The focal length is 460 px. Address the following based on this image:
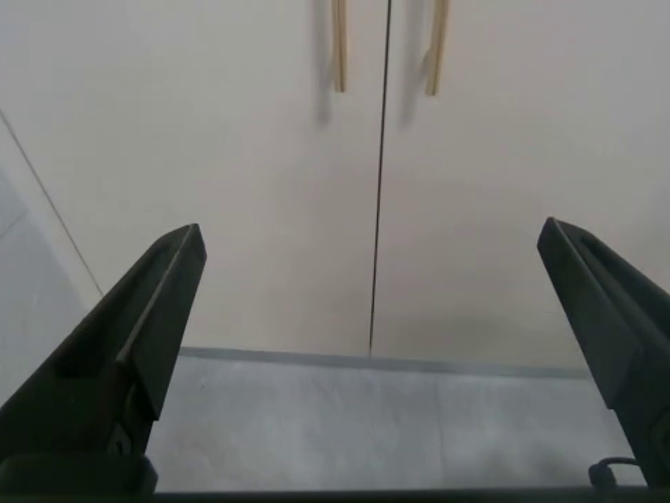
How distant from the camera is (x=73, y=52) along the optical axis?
15.65 inches

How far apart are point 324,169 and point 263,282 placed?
0.204 m

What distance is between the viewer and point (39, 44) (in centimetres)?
39.4

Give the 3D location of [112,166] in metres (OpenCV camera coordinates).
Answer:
(-0.237, -0.090, 0.482)

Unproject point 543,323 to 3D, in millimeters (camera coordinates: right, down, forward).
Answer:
(296, 102, 634)

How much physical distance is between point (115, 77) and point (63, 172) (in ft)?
0.467

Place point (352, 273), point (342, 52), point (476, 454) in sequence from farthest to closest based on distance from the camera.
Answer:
point (476, 454) > point (352, 273) > point (342, 52)

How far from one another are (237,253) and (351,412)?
1.247ft

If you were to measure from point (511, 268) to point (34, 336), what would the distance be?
1.976 ft

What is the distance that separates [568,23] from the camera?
35.5cm

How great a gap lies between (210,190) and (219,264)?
0.119m

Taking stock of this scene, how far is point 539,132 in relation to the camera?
42.3cm

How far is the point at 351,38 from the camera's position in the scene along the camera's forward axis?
1.233 ft

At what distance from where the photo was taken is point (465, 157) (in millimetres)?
448

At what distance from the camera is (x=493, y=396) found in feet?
2.605

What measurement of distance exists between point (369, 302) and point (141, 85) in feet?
1.239

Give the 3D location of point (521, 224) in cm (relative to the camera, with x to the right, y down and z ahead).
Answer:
(20.9, -3.1, 50.6)

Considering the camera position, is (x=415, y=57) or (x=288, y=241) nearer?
(x=415, y=57)

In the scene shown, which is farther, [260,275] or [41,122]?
[260,275]

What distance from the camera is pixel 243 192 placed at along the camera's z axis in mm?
497

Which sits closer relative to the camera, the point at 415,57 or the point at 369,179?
the point at 415,57

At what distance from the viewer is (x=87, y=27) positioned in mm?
382

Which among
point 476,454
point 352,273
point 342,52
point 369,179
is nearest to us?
point 342,52
